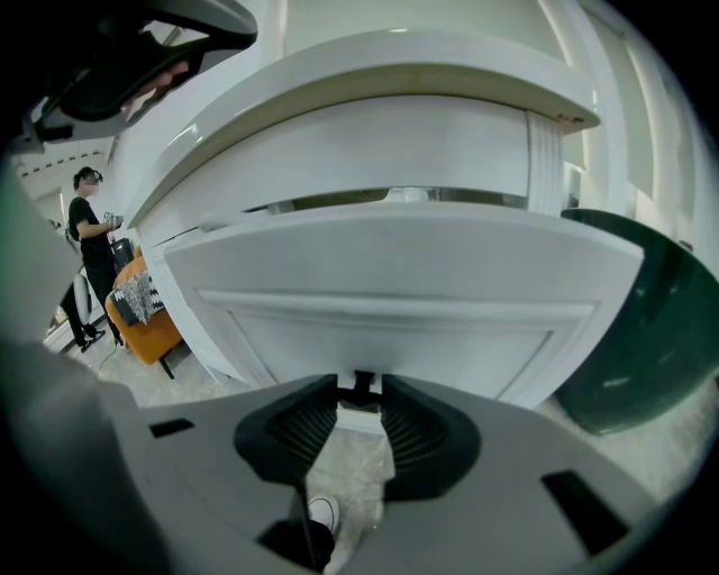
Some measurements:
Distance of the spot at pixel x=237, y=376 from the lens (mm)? ~469 mm.
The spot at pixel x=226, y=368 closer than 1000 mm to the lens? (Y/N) Y.
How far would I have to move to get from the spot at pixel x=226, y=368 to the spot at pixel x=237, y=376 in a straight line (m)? ~0.050 m.
